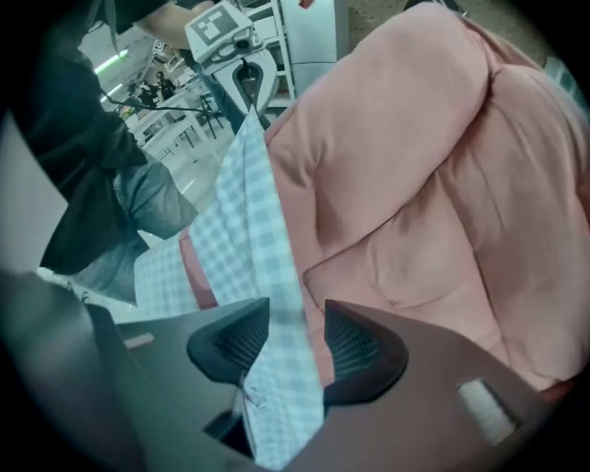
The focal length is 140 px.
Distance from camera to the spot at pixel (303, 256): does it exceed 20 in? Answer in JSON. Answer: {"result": false}
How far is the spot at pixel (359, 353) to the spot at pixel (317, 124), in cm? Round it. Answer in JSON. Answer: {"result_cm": 18}
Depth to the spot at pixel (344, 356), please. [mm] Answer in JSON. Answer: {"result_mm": 73}
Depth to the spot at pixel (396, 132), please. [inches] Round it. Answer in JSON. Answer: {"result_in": 4}
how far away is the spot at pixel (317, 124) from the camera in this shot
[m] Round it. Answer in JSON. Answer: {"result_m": 0.11}
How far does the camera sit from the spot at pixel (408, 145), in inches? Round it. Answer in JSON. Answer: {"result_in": 4}
